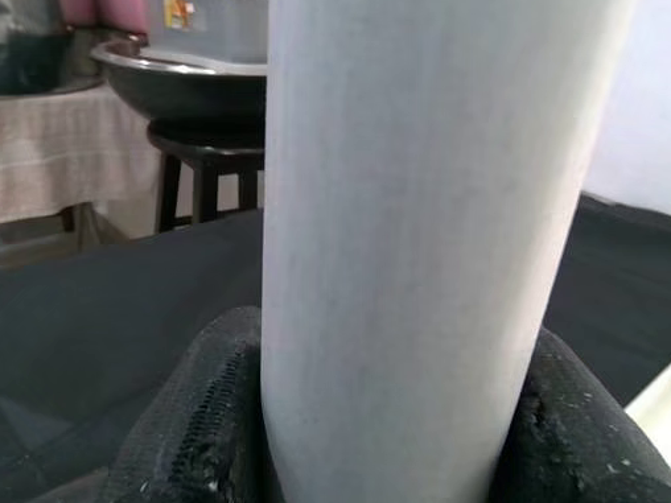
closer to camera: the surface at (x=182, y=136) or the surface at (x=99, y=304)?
surface at (x=99, y=304)
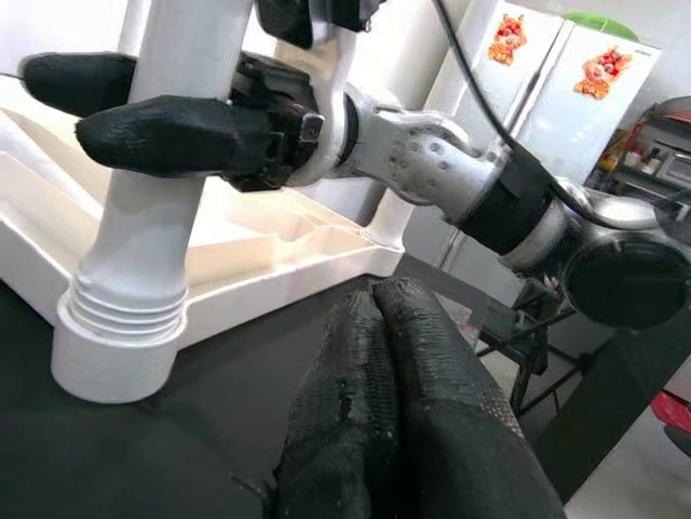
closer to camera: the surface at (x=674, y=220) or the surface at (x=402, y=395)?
surface at (x=402, y=395)
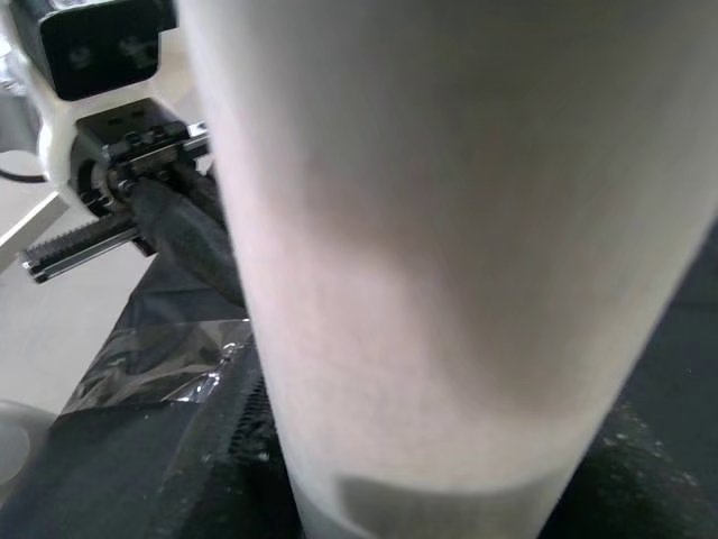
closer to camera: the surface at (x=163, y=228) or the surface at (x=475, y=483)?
surface at (x=475, y=483)
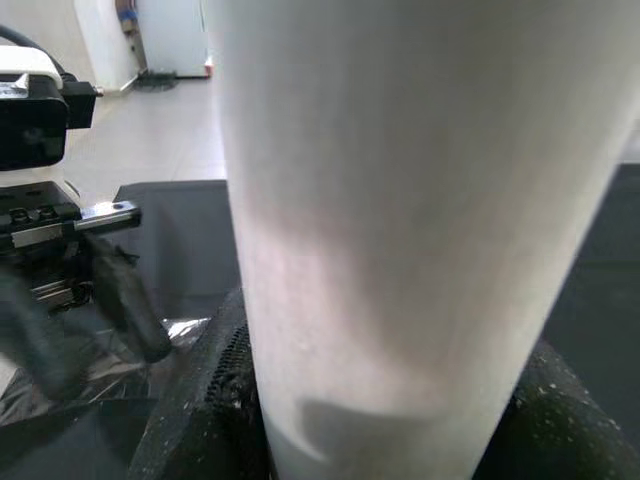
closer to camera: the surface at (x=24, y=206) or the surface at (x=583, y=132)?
surface at (x=583, y=132)
